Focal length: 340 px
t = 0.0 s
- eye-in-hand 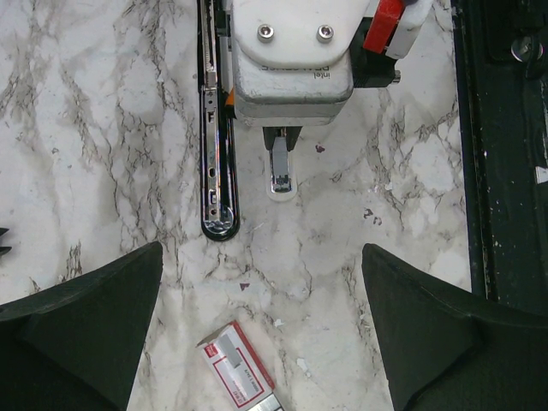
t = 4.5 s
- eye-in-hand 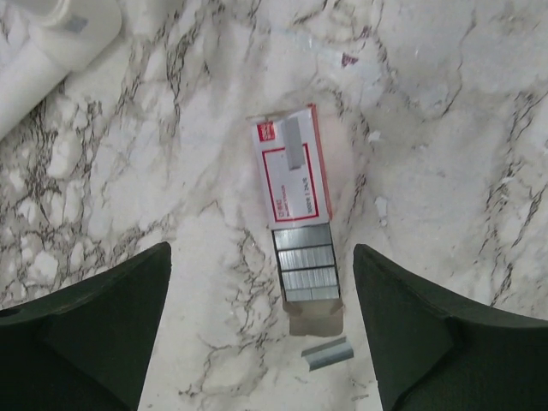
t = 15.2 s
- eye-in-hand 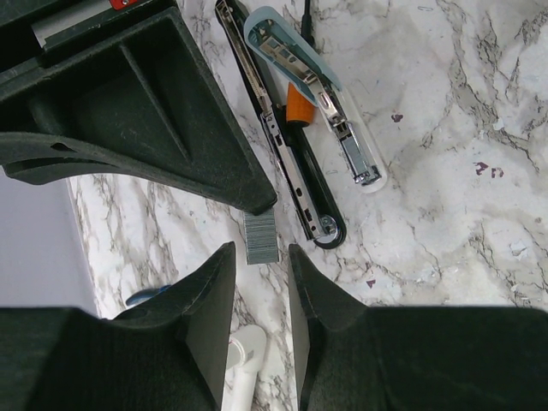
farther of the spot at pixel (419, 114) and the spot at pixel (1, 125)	the spot at pixel (419, 114)
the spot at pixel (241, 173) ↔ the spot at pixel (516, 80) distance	24 centimetres
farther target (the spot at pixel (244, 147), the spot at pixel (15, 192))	the spot at pixel (15, 192)
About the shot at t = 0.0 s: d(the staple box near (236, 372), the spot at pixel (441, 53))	37 centimetres
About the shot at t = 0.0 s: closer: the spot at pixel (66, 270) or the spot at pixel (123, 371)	the spot at pixel (123, 371)
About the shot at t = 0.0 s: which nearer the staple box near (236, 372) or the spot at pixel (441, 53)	the staple box near (236, 372)
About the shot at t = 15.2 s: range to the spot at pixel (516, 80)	24 centimetres
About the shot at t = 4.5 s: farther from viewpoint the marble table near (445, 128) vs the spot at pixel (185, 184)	the spot at pixel (185, 184)
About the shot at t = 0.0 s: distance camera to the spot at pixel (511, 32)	34 centimetres
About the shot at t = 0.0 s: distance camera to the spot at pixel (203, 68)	33 centimetres
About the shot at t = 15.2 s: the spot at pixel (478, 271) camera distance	27 centimetres
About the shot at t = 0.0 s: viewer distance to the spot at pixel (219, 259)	32 centimetres
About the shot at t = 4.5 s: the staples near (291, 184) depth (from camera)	19 centimetres
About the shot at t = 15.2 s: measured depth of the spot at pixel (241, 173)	13 centimetres
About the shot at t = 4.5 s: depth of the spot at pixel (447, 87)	18 centimetres
